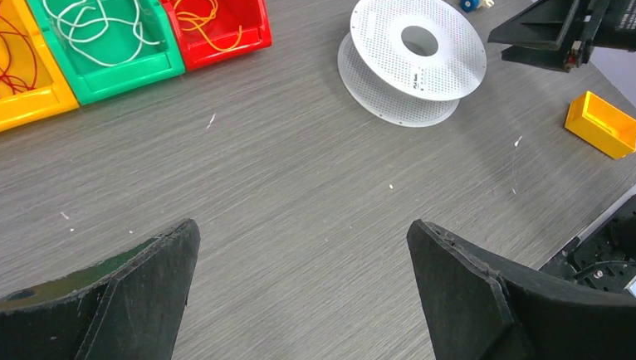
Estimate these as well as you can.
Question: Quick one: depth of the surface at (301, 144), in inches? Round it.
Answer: about 18 inches

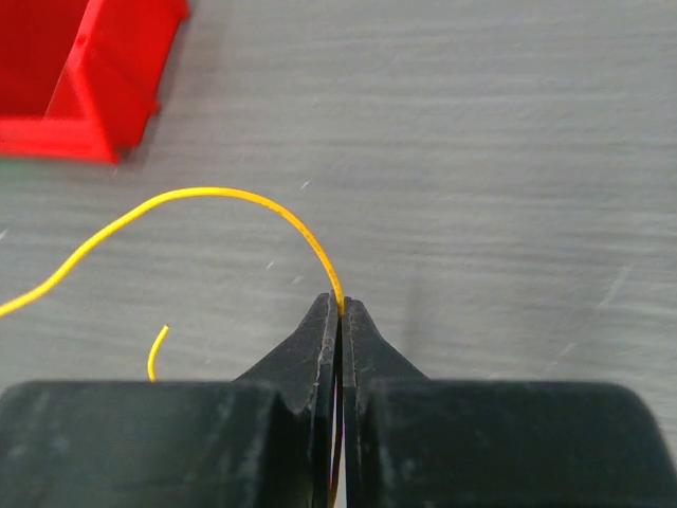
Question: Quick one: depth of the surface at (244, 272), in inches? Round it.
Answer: about 12 inches

